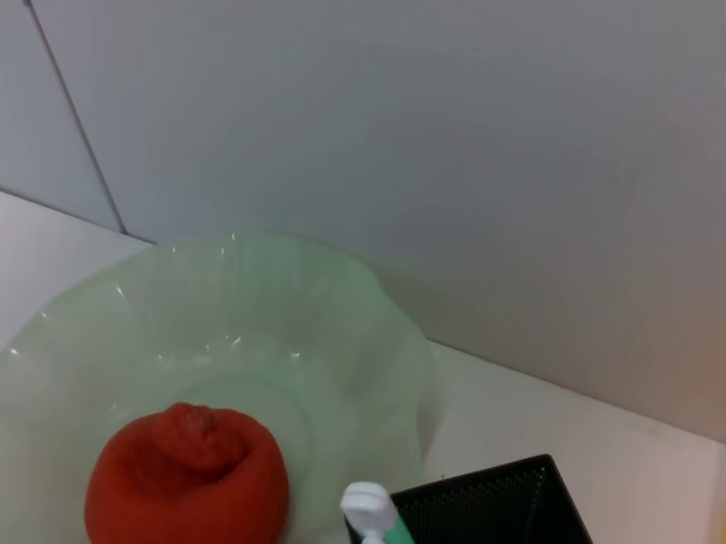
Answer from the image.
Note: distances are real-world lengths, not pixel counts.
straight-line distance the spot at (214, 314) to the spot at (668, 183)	25 cm
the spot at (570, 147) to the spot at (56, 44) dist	28 cm
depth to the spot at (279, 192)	37 cm
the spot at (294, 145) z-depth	34 cm
